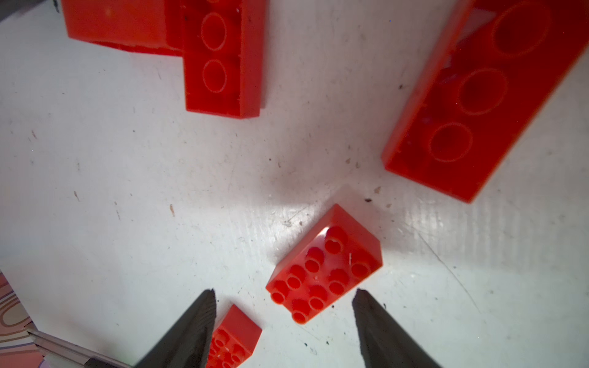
how far the long studs-up brick at column 325, row 271 from gripper fingers
Roughly is fine. Answer in a sentence.
Answer: The long studs-up brick at column 325, row 271 is located 3 centimeters from the end effector's fingertips.
teleop check: sideways distance from claw to the small red brick at column 235, row 335? Roughly is fine. Answer in a sentence.
Answer: The side-to-side move that centers the gripper on the small red brick at column 235, row 335 is 4 centimeters left.
find the forward offset of the small red brick at column 235, row 335 from the fingertips along the approach axis
Roughly is fine. Answer in a sentence.
Answer: The small red brick at column 235, row 335 lies ahead of the gripper tips, along the gripper axis, by 3 centimeters.
How much up or down, in tool terms, separates the jaws' aim from the small red brick at column 235, row 335? Roughly is fine. Answer in a sentence.
Answer: The vertical component of the small red brick at column 235, row 335's offset from the gripper axis, in the wrist image, is 8 centimeters down.
